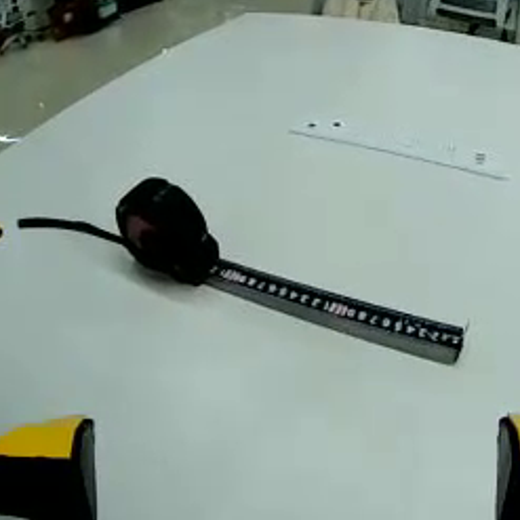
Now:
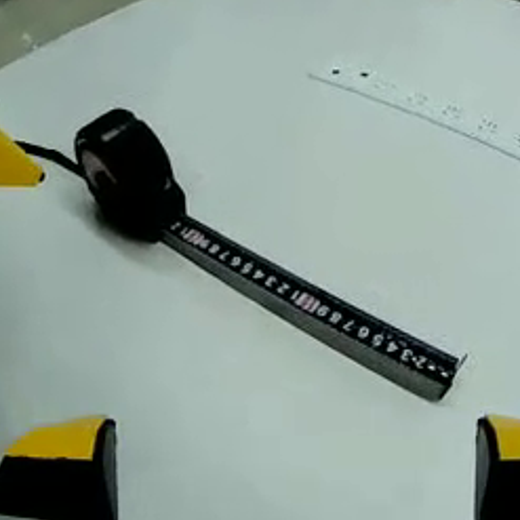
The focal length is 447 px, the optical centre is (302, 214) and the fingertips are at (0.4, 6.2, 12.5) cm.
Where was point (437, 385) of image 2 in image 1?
[450, 351]
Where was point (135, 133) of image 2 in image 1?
[173, 197]
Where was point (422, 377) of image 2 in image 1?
[437, 347]
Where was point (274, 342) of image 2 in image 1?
[309, 346]
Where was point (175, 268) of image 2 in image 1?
[218, 303]
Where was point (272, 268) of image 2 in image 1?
[303, 288]
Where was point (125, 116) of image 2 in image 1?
[160, 184]
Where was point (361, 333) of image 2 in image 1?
[384, 323]
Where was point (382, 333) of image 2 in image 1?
[400, 320]
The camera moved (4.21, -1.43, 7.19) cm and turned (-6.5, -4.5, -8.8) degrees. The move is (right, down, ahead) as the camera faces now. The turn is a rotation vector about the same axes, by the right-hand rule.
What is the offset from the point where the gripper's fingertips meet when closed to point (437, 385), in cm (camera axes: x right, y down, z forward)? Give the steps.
Same point in image 1: (450, 351)
Lens distortion: large, but it mostly cancels out here
Without the rotation = (450, 351) rotated by (6.5, 4.5, 8.8) degrees = (466, 324)
Shift in y = 324 - 385 = -61 px
Pixels from centre = 324 - 214 = 110 px
Depth = (focal length · move down - pixels from centre · move ahead) / shift = (447 · (-1.43) - 110 · 7.19) / (-61) = (-639.21 - 790.9) / (-61) = -1430.11 / (-61) = 23.4 cm
Right of the camera ≈ 7.7 cm
Down from the camera ≈ 9.8 cm
From the fingertips = (right, down, depth) - fingertips = (7.7, 9.8, 23.4) - (0.4, 6.2, 12.5) = (7.3, 3.6, 10.9) cm
Is that point where the fingertips would close? no
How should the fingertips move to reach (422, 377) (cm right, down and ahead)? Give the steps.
Same point in image 1: (437, 347)
Lens distortion: large, but it mostly cancels out here
Without the rotation = (437, 347) rotated by (6.5, 4.5, 8.8) degrees = (453, 318)
Shift in y = 318 - 377 = -59 px
Pixels from centre = 318 - 214 = 104 px
Depth = (focal length · move down - pixels from centre · move ahead) / shift = (447 · (-1.43) - 104 · 7.19) / (-59) = (-639.21 - 747.76) / (-59) = -1386.97 / (-59) = 23.5 cm
Right of the camera ≈ 6.8 cm
Down from the camera ≈ 9.3 cm
From the fingertips = (right, down, depth) - fingertips = (6.8, 9.3, 23.5) - (0.4, 6.2, 12.5) = (6.4, 3.1, 11.0) cm
Is that point where the fingertips would close? no
